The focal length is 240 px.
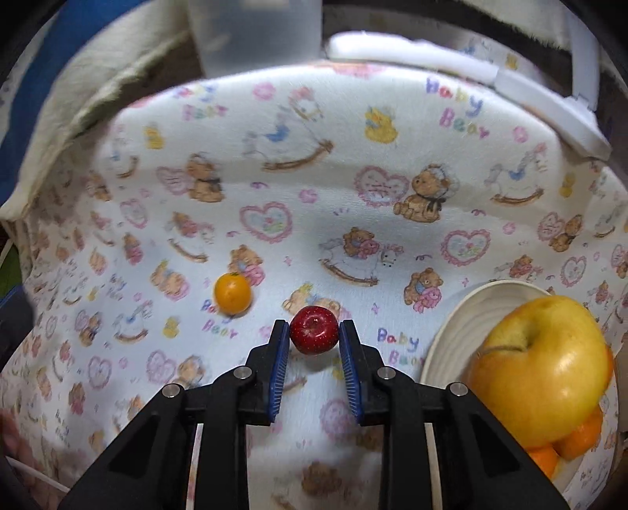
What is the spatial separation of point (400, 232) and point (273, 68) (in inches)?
4.67

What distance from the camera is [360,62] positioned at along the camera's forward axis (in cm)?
9.0

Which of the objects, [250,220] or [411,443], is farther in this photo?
[250,220]

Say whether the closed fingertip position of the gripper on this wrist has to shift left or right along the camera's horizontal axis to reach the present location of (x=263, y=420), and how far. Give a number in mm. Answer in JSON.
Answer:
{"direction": "left", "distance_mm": 18}

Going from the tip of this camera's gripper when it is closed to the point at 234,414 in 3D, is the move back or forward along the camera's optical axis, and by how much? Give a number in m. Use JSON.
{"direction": "back", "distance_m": 0.070}

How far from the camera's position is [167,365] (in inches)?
5.53

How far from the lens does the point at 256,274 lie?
17.8 cm

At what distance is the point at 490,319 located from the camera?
144 mm

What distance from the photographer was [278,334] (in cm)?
10.8

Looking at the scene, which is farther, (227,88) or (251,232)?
(251,232)

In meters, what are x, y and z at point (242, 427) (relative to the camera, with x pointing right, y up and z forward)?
(-0.022, -0.051, 0.061)

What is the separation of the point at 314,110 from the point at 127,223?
198mm

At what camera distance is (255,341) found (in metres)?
0.16

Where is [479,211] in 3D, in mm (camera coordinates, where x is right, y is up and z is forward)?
(98, 32, 116)

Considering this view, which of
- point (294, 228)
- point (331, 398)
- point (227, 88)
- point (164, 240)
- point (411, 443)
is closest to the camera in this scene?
point (411, 443)

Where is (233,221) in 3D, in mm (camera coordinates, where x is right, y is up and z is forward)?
(-55, 29, 157)

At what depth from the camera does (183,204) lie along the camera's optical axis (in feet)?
0.50

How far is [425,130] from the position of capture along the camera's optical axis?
93 millimetres

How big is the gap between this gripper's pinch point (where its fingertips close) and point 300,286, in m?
0.05

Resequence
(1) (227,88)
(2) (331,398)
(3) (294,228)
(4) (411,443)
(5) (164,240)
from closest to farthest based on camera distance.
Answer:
(4) (411,443) → (1) (227,88) → (2) (331,398) → (3) (294,228) → (5) (164,240)

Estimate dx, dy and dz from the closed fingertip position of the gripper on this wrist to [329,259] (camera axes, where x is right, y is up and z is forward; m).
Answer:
(0.009, 0.040, 0.034)

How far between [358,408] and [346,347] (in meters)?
0.03

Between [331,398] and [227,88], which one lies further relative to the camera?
[331,398]

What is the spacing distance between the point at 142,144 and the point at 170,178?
0.113 feet

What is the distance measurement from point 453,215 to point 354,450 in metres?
0.15

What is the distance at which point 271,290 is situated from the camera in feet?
0.58

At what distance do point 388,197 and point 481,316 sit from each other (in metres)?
0.11
